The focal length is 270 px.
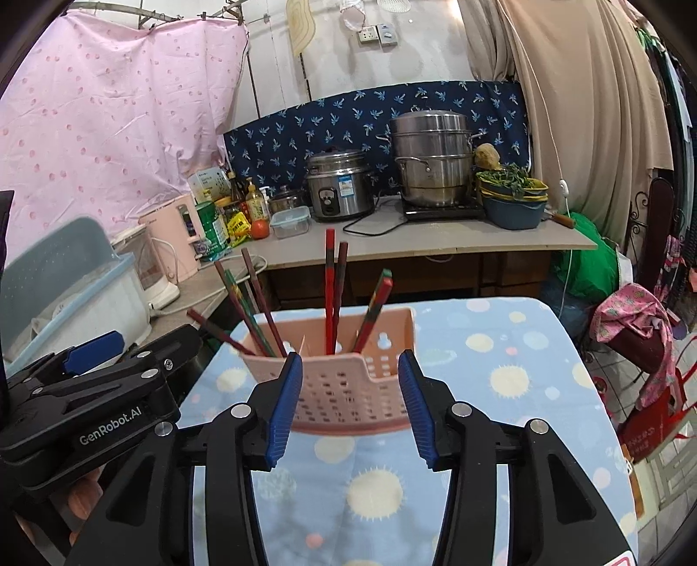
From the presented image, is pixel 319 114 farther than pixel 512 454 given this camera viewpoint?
Yes

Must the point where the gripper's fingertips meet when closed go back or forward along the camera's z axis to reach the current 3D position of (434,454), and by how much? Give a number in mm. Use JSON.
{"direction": "back", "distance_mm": 66}

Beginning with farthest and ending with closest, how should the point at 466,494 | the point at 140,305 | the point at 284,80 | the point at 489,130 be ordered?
the point at 284,80, the point at 489,130, the point at 140,305, the point at 466,494

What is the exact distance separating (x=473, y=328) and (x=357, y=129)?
3.271 feet

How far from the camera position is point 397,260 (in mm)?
797

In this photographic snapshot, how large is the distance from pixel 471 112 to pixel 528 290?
793 millimetres

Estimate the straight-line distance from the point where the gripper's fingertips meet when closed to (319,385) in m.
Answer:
0.151

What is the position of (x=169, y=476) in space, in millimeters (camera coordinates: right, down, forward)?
(-48, 49, 47)

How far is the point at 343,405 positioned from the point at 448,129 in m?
0.811

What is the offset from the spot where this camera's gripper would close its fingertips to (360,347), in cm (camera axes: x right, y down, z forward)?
(0.8, 1.2, 10.7)

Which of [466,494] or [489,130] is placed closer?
[466,494]

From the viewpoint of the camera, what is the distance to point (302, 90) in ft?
3.399

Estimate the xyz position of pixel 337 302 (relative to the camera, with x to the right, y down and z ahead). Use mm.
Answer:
(-13, 10, 282)

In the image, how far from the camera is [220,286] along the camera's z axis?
0.626 meters

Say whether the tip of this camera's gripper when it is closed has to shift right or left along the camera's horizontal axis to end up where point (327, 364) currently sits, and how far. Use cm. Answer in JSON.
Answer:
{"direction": "left", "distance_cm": 2.2}

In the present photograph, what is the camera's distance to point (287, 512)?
226 mm

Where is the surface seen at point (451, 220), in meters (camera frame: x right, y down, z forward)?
(0.339, -0.244, 0.840)

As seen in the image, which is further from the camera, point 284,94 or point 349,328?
point 284,94

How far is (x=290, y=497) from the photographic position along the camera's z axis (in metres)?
0.243

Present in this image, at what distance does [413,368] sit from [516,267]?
2.820 feet

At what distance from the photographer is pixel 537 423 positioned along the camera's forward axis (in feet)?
0.204

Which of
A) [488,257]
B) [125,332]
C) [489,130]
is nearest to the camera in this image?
[125,332]

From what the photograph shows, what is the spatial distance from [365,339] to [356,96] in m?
1.139

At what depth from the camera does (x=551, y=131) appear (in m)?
0.718

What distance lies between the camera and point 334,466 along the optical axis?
275mm

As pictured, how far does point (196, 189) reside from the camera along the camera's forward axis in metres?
1.005

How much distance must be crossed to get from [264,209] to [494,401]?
112.3 cm
